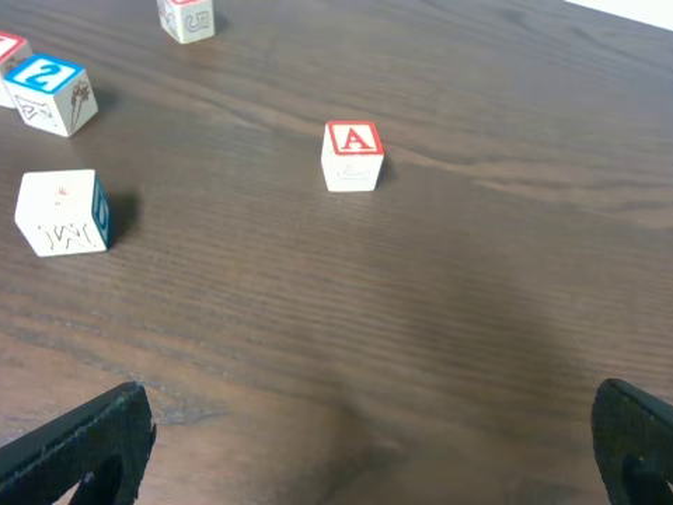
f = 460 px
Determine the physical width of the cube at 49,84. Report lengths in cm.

4.2 centimetres, roughly.

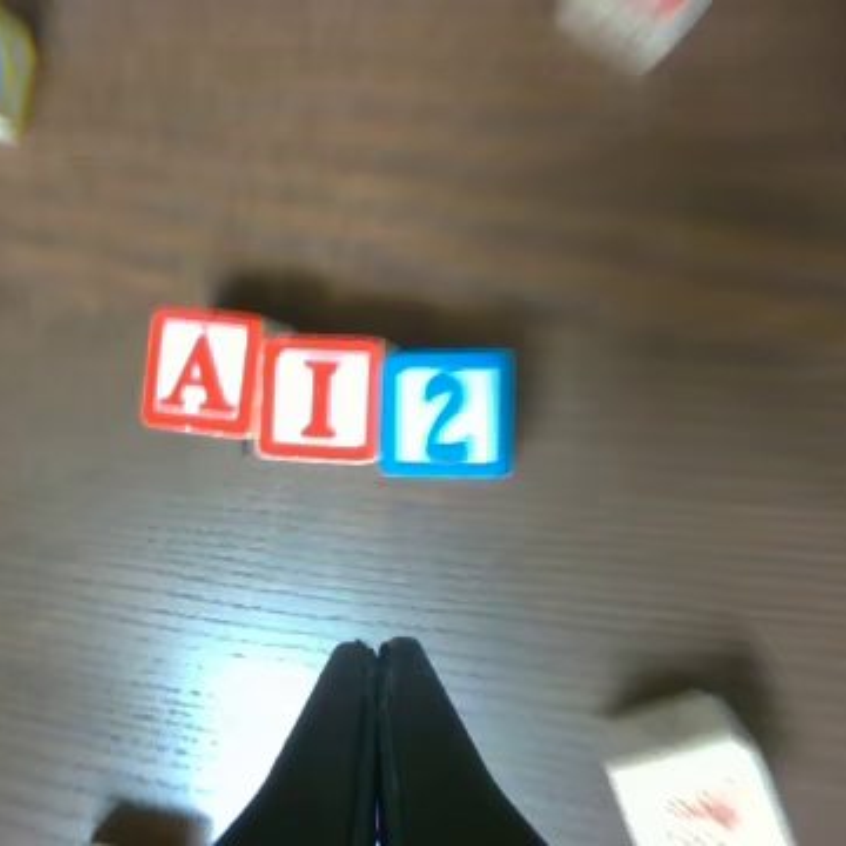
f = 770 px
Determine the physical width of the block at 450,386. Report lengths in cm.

3.0 centimetres, roughly.

